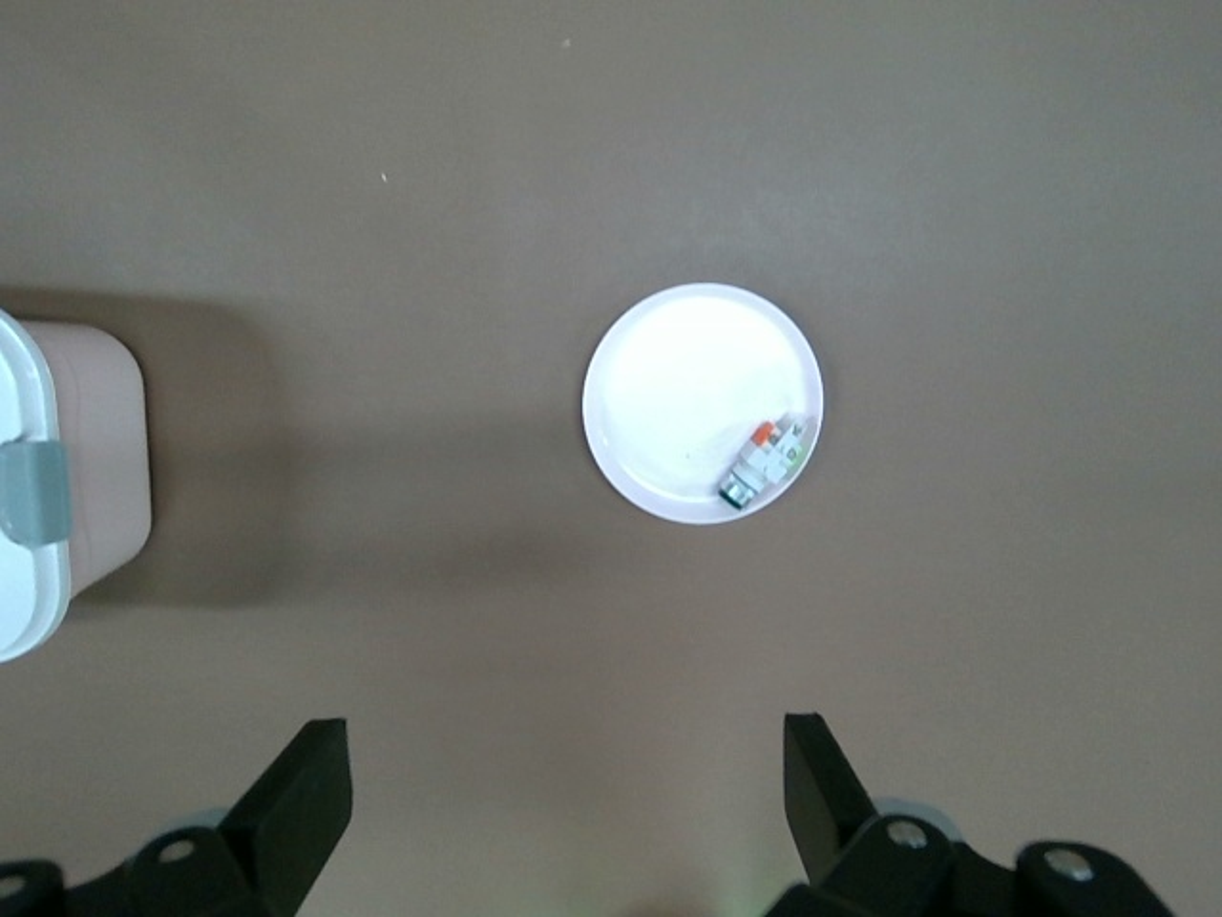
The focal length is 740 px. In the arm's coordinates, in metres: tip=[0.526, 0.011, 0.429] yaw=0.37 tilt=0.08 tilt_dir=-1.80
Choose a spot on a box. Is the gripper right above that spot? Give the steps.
Box: at (48, 478)
Spot straight below the gripper: (619, 439)
Gap right in the picture ≈ -0.348 m
Gap up in the picture ≈ 0.002 m
Picture right, in the arm's axes = (cos(yaw), sin(yaw)) = (cos(0.37), sin(0.37)) = (0.932, 0.362)
Picture up, in the arm's axes = (-sin(yaw), cos(yaw)) = (-0.362, 0.932)
Move = gap right * picture right + gap up * picture up = -0.348 * (0.932, 0.362) + 0.002 * (-0.362, 0.932) = (-0.325, -0.124) m
Goal = tip + move = (0.526, 0.011) + (-0.325, -0.124) = (0.201, -0.113) m
Length of the move = sqrt((-0.325)^2 + (-0.124)^2) = 0.348 m
Lined up (within 0.02 m)? 0.348 >= 0.02, so no
